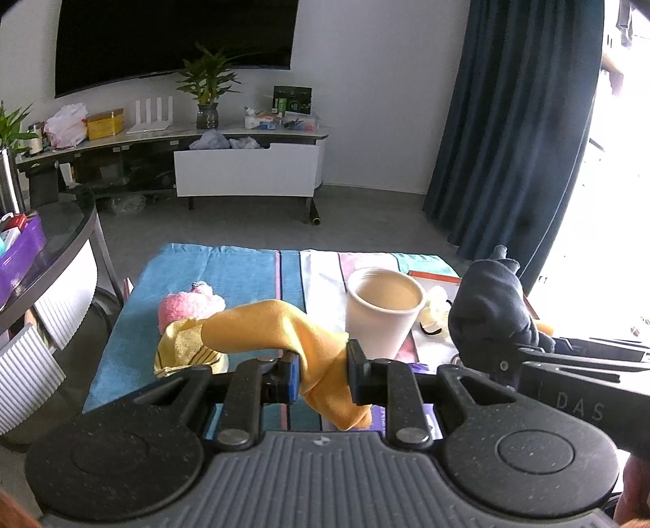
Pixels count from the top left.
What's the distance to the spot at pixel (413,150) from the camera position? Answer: 61.1 in
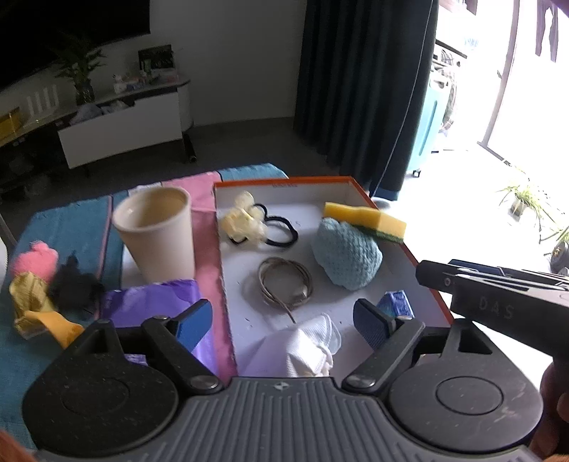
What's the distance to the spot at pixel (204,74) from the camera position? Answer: 47.9 in
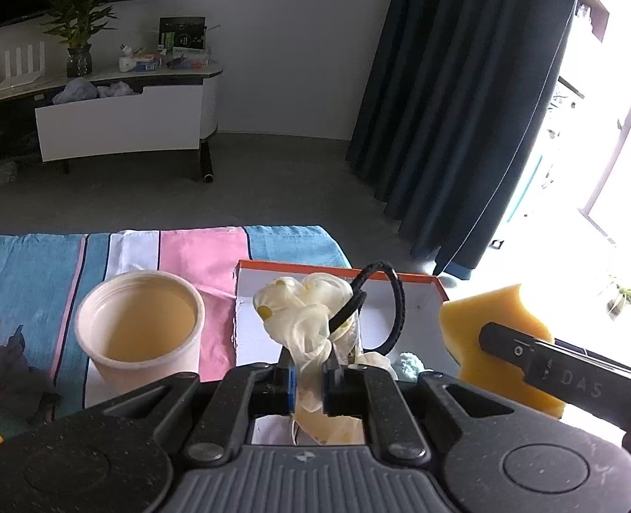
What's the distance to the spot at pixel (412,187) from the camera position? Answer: 44.9 in
